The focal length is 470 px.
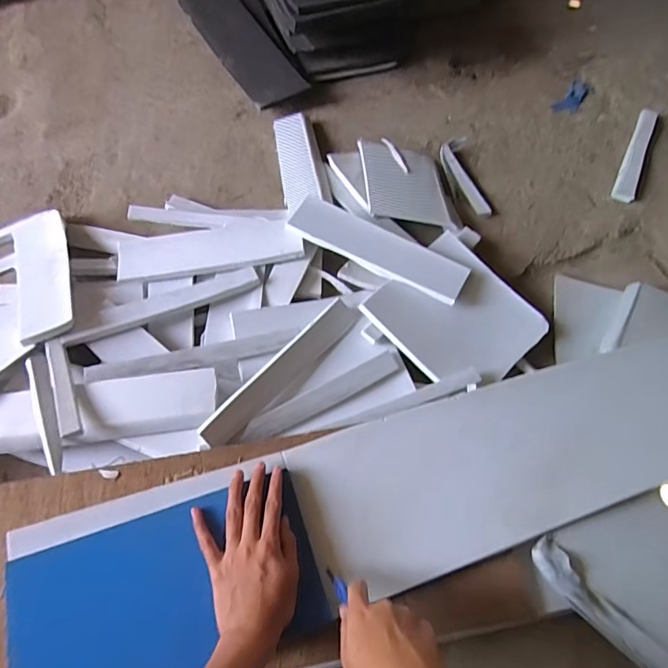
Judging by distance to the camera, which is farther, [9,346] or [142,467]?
[9,346]

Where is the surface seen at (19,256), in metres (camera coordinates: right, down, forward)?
(-0.502, -0.125, 0.745)

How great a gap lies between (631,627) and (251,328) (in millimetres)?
552

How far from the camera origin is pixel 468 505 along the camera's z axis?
50.5cm

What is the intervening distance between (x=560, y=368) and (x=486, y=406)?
0.435ft

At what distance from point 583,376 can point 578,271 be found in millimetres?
286

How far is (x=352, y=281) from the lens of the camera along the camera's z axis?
74.0cm

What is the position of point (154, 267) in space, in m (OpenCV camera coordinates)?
(-0.281, -0.104, 0.728)

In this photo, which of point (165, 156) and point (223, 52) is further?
point (223, 52)

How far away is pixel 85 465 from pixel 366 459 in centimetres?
34.7

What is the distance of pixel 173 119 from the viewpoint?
0.954 m

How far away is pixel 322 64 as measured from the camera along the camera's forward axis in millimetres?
1054

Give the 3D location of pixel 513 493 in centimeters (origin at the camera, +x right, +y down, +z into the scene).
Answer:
(19.5, 17.3, 50.6)

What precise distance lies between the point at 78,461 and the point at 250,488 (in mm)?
242

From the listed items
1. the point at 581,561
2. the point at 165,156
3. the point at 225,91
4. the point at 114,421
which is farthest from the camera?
the point at 225,91

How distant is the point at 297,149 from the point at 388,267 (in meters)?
0.333

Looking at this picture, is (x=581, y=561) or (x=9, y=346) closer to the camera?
(x=581, y=561)

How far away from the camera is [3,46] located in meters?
1.069

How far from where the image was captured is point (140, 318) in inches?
26.93

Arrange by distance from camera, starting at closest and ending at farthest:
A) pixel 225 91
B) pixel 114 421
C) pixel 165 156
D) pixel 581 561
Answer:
pixel 581 561 → pixel 114 421 → pixel 165 156 → pixel 225 91

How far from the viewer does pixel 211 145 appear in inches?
36.21

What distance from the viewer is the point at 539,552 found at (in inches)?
19.14

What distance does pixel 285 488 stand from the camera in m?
0.499
